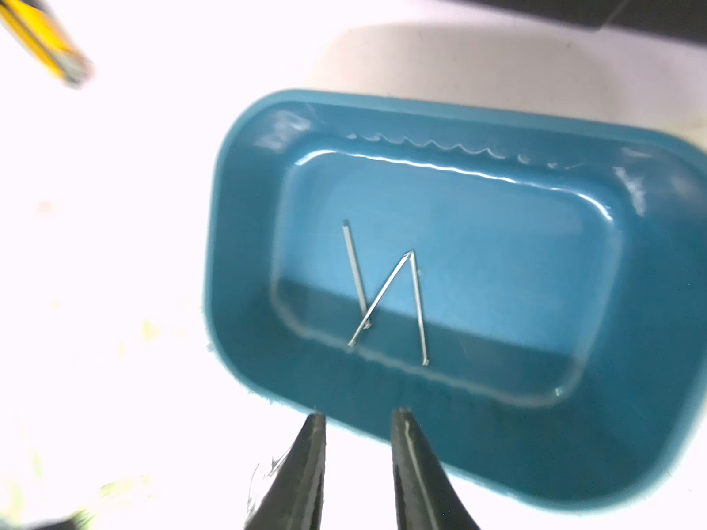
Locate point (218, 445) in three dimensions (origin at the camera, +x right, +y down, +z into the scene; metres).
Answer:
(-0.128, 0.160, 0.287)

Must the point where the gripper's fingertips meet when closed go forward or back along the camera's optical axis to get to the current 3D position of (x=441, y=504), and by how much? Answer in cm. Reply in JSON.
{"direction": "back", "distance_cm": 3.5}

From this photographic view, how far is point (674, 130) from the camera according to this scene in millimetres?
157

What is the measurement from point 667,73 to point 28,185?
0.529 meters

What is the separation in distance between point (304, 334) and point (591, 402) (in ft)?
0.617

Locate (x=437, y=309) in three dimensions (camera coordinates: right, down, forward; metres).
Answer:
(0.058, 0.028, 0.205)

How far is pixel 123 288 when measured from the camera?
0.292 meters

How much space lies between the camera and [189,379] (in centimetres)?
28.5

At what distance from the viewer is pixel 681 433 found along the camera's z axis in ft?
0.408

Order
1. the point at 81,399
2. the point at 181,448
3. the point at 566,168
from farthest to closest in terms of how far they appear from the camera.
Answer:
the point at 81,399, the point at 181,448, the point at 566,168

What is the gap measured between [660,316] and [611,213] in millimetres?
54

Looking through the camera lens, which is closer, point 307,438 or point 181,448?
point 307,438

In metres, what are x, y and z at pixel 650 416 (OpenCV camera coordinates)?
(0.139, 0.066, 0.139)

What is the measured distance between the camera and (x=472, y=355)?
202mm

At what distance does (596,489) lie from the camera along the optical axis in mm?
143

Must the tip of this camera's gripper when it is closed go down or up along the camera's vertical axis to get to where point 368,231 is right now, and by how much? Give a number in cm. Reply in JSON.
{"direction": "up", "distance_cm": 7.1}

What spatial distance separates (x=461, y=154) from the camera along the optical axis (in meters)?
0.178

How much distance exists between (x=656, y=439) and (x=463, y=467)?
86mm

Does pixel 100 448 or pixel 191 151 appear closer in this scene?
pixel 191 151

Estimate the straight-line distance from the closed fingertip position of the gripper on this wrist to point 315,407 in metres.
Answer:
0.094

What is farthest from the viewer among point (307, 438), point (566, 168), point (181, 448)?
point (181, 448)

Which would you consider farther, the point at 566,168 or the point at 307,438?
the point at 566,168

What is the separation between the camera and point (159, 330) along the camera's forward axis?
0.287 metres

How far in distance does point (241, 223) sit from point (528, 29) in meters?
0.202

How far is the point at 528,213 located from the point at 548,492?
5.47 inches

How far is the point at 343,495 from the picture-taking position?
0.834 ft

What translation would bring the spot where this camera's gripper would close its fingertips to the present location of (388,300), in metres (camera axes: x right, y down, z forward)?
(0.024, -0.025, 0.117)
